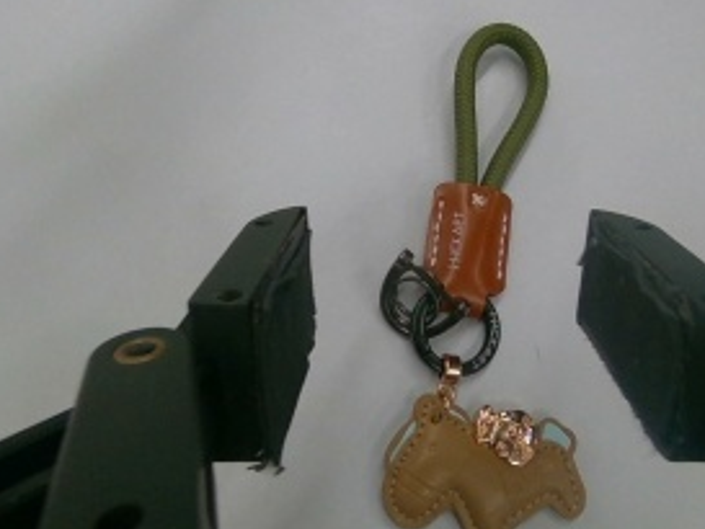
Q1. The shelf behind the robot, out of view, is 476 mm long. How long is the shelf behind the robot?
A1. 476 mm

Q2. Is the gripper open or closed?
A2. It is open.

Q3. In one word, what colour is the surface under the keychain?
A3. White

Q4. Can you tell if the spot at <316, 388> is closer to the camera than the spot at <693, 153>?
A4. yep

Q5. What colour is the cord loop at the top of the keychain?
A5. The cord loop is olive green.

